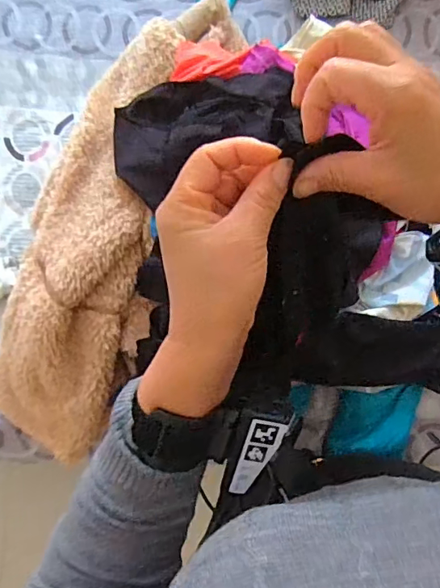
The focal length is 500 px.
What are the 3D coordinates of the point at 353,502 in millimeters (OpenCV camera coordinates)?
(69, 106, 245)

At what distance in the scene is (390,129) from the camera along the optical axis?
0.24 m

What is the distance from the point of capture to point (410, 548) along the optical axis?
0.683 ft

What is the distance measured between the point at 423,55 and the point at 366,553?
0.96 m

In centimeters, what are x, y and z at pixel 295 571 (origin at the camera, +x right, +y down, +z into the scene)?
(3.3, 11.8, 20.9)

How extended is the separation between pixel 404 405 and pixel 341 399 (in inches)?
4.41

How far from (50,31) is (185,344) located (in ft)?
3.17

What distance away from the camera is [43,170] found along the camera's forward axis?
0.97 metres

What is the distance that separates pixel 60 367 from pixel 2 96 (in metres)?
0.57

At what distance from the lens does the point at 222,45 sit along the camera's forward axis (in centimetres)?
85.9

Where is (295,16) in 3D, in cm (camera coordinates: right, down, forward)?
(15.2, -54.4, 95.8)

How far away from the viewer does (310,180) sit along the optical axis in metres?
0.28

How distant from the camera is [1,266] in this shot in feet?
3.10

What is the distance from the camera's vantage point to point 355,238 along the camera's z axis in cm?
73.4

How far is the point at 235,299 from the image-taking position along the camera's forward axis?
0.27 metres

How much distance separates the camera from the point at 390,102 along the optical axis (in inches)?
9.14

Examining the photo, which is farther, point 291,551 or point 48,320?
point 48,320

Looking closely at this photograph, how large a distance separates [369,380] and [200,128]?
0.48m

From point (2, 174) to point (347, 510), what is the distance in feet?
3.08
